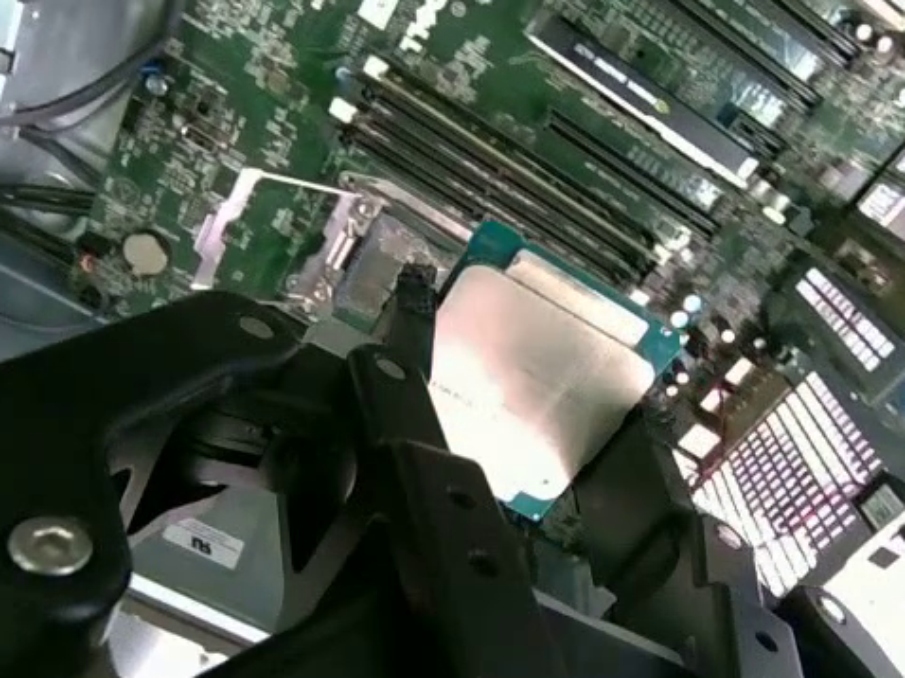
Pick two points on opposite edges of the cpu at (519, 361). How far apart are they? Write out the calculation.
Actual size ≈ 4.3 cm
Endpoints: (442, 299), (612, 435)
Size in the image = √((612 - 442)² + (435 - 299)²) = 218 px
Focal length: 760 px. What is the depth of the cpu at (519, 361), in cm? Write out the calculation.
Distance = focal length · actual size / size in the image = 760 · 4.3 / 218 = 15.0 cm
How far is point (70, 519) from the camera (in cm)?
6.6
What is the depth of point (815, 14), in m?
0.289
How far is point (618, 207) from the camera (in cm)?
32.8
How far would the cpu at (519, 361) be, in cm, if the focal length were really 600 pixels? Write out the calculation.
Distance = focal length · actual size / size in the image = 600 · 4.3 / 218 = 11.8 cm
